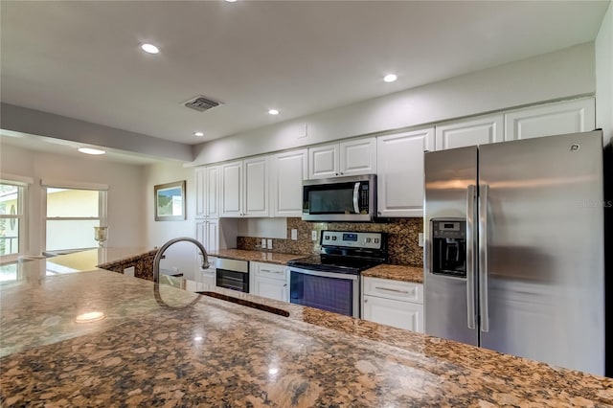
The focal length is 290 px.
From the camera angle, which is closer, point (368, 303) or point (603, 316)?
point (603, 316)

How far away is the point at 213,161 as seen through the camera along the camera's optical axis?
13.7ft

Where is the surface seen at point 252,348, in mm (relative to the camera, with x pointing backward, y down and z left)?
(-665, 327, 123)

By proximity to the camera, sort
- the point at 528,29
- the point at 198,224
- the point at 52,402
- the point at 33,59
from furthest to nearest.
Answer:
the point at 198,224
the point at 33,59
the point at 528,29
the point at 52,402

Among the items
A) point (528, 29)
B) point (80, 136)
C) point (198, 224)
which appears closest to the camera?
point (528, 29)

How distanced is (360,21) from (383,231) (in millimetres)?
1914

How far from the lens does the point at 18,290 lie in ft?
4.06

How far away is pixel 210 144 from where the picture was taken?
4.24 metres

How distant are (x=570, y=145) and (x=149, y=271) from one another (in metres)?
2.96

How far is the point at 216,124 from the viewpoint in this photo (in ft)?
11.5

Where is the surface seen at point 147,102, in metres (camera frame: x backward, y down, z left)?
(-2.81, -0.97, 1.53)

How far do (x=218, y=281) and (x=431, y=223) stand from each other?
276 centimetres

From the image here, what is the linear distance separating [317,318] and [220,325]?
0.40m

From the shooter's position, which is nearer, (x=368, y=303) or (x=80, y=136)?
(x=368, y=303)

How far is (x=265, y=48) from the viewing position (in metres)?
1.92

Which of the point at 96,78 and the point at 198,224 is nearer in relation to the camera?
the point at 96,78

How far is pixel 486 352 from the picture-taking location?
0.82m

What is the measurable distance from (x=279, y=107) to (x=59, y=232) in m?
4.53

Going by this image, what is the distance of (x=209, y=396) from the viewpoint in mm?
478

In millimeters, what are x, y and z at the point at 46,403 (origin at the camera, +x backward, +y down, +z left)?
(-462, 315, 410)

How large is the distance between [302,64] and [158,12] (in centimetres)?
94

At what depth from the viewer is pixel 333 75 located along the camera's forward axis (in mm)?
2277

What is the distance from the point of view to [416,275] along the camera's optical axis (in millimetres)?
2348
